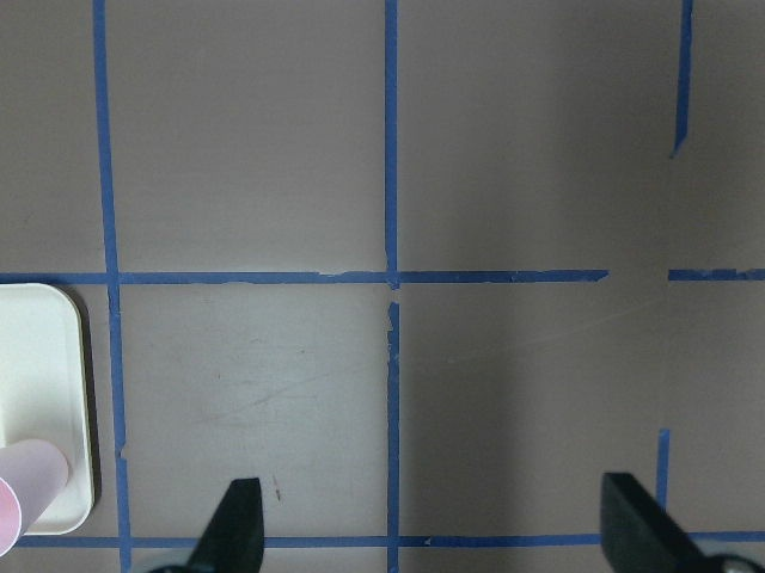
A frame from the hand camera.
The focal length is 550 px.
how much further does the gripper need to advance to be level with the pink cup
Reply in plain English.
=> Approx. 26.9 cm.
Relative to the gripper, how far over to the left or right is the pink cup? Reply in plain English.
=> About 29.8 cm to the left.
